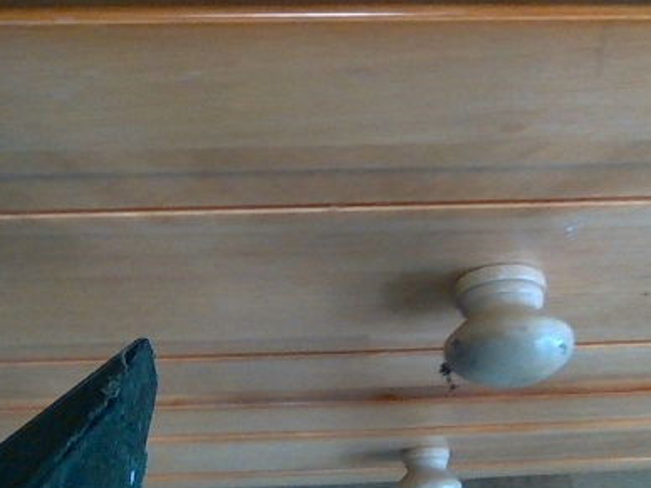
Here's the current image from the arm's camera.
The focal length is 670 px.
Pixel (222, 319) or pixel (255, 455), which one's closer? Pixel (222, 319)
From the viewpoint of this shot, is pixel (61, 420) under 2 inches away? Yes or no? No
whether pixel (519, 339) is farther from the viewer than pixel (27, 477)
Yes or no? Yes
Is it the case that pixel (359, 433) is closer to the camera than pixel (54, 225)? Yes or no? No
